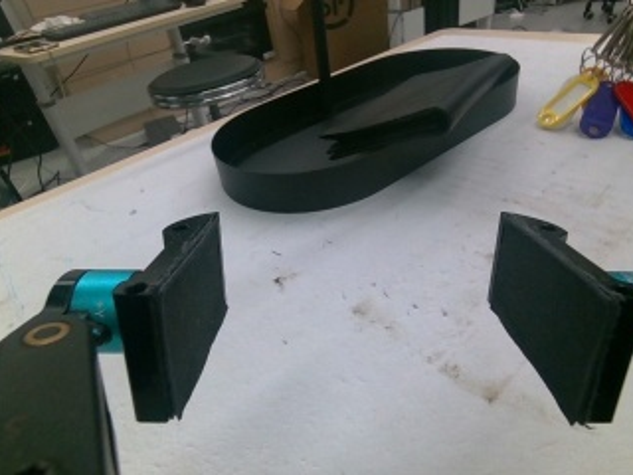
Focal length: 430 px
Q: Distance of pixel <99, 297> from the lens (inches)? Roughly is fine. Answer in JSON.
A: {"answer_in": 3}
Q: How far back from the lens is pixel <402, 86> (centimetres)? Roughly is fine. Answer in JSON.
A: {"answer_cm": 39}
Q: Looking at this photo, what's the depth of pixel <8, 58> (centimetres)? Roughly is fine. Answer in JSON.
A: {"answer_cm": 117}
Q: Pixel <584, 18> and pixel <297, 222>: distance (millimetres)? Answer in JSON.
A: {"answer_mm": 3465}
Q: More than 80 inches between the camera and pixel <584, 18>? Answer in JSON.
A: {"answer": true}
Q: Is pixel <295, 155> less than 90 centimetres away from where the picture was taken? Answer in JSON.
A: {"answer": true}
